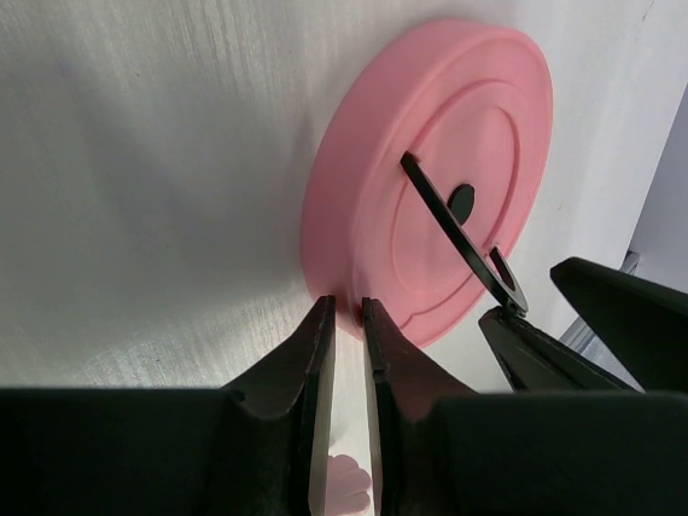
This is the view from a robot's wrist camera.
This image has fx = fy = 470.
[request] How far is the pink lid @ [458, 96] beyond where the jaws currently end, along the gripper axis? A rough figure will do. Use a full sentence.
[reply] Only counting the approach direction, the pink lid @ [458, 96] is forward of the fingertip plane by 4 centimeters.
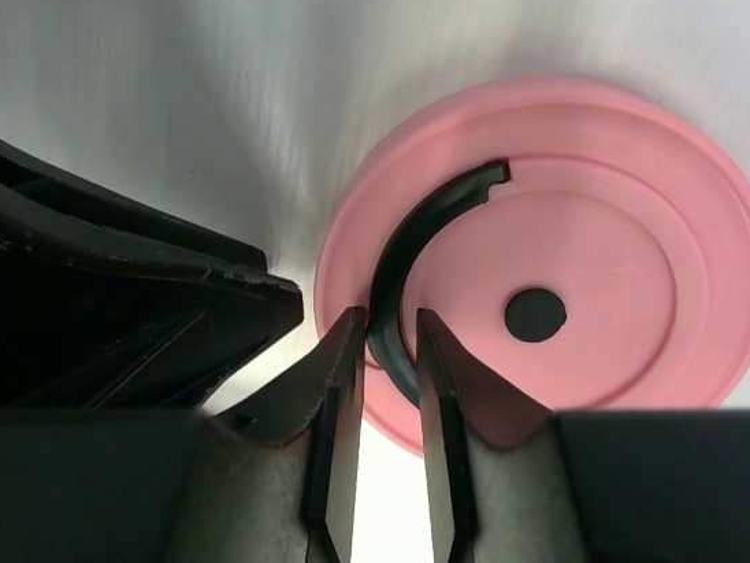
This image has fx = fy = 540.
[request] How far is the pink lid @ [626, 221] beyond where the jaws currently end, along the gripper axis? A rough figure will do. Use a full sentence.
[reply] Only counting the approach direction, the pink lid @ [626, 221] is forward of the fingertip plane by 1 centimeter.
